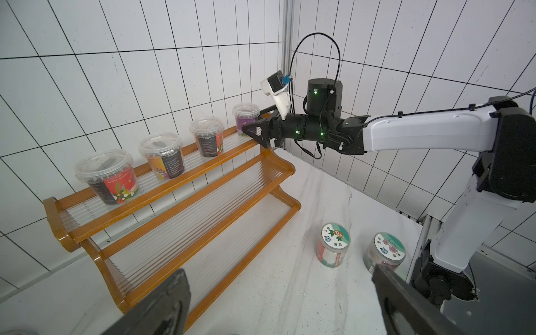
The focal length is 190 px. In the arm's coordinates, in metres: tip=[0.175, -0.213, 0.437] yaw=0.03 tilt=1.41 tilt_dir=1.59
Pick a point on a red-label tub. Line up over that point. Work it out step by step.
Red-label tub: pixel (107, 176)
Where the gripper would land: below the picture
Offset right in the picture ≈ -0.243 m
Offset up in the picture ≈ 0.168 m
Picture right, in the arm's axes = (cos(yaw), sin(yaw)) = (cos(0.03), sin(0.03)) = (1.000, 0.030)
Picture up, in the arm's axes = (-sin(yaw), cos(yaw)) = (-0.030, 1.000)
Move = offset right × picture right + offset up × picture up = -0.243 × (1.000, 0.030) + 0.168 × (-0.030, 1.000) = (-0.248, 0.161) m
New position = tip + move = (0.175, -0.213) + (-0.248, 0.161) = (-0.073, -0.052) m
Distance to move = √((-0.248)² + 0.161²) = 0.296 m
Lined up before the move (within 0.02 m)? 0.296 ≥ 0.02, so no
